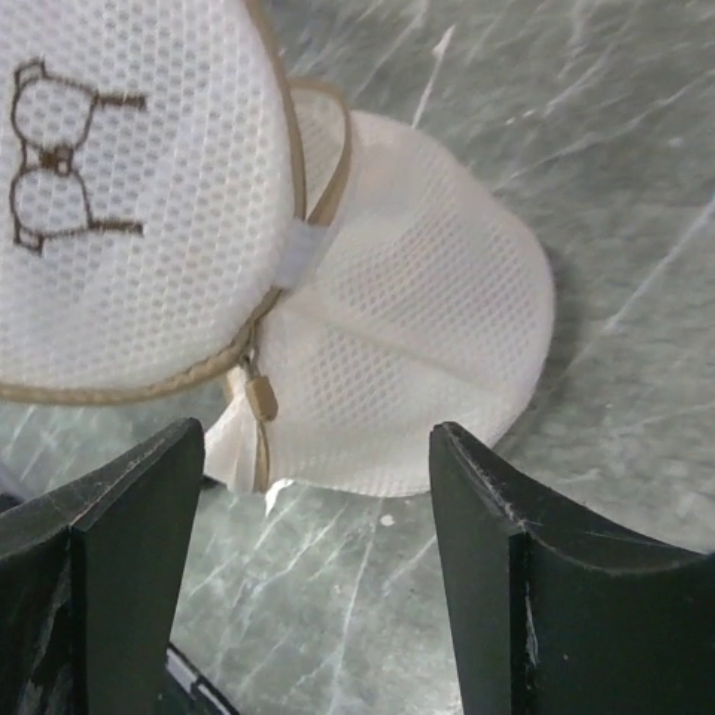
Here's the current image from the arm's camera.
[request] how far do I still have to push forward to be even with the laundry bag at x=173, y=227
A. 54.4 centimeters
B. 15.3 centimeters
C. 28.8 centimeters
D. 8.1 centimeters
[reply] D.
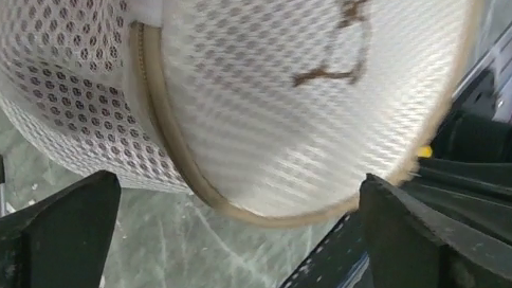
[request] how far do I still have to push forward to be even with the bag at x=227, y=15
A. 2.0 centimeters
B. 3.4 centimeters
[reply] A.
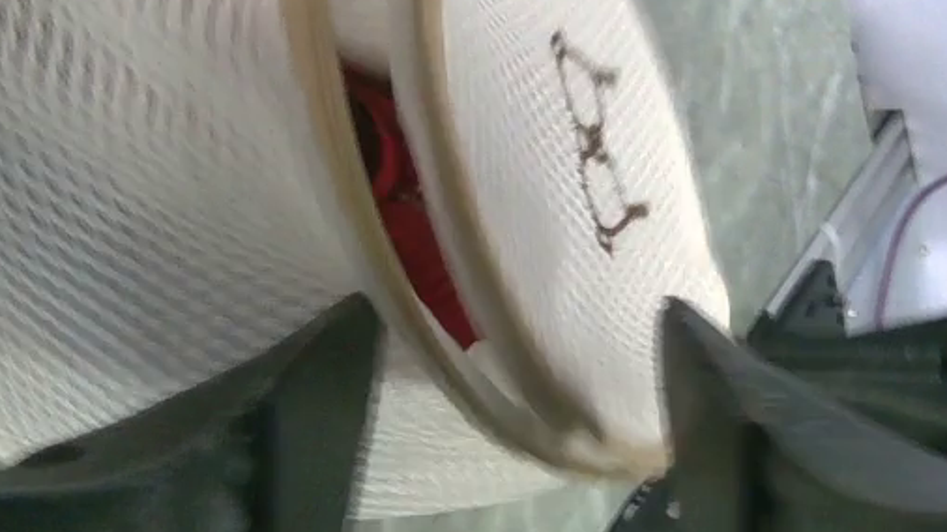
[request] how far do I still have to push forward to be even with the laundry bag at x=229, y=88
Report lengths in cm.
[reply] 1.7 centimeters
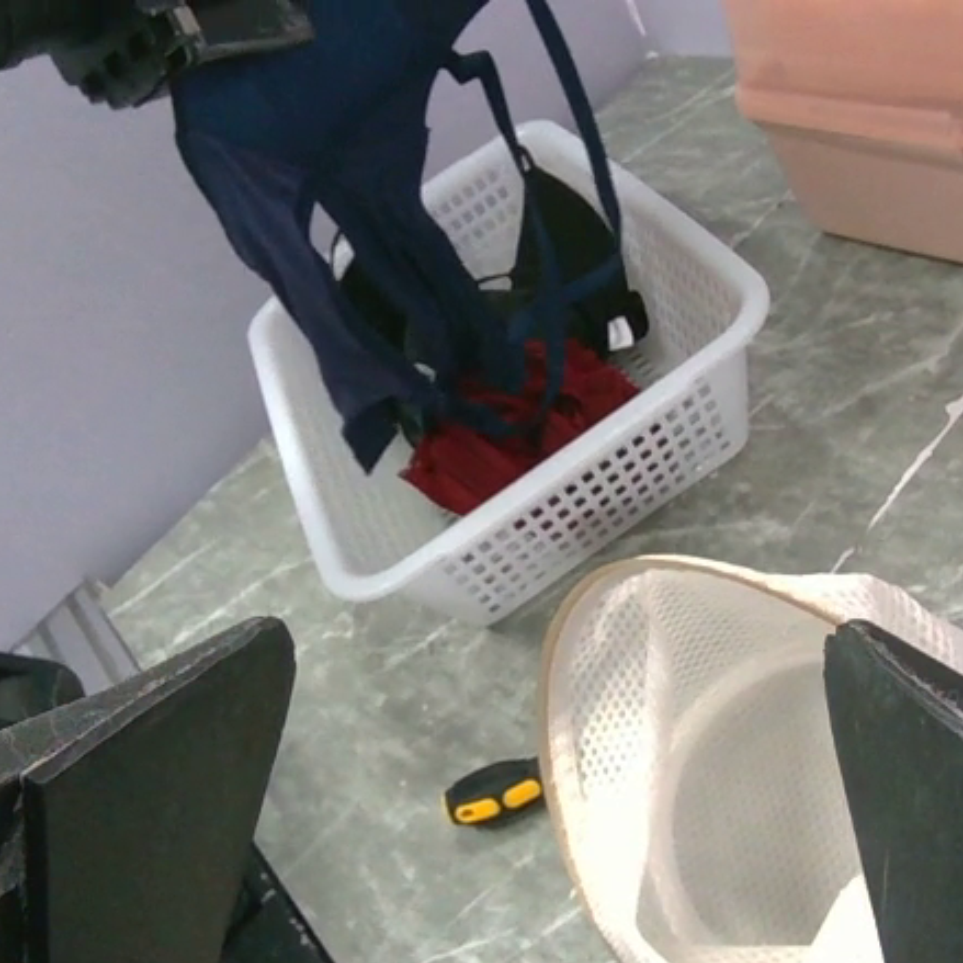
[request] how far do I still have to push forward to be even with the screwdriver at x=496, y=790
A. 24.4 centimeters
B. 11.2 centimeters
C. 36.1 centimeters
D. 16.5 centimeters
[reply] B.
